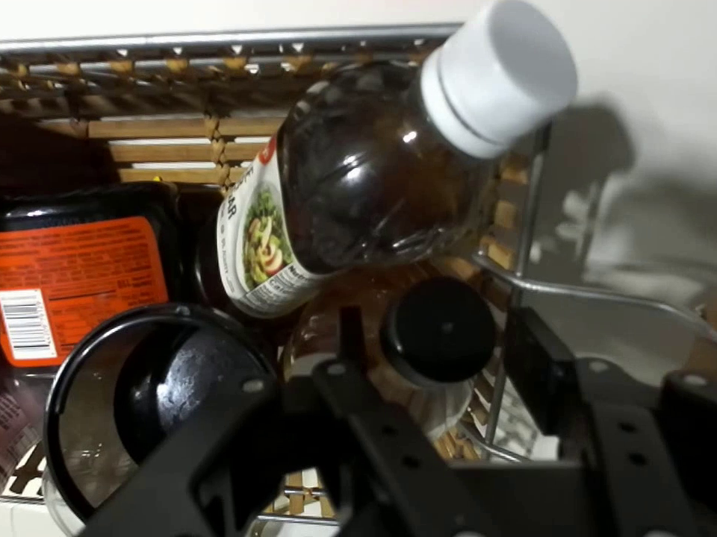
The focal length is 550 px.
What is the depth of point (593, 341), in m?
0.322
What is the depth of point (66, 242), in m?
0.213
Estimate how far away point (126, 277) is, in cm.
21.8
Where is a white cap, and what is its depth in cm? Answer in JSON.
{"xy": [497, 77], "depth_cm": 11.2}
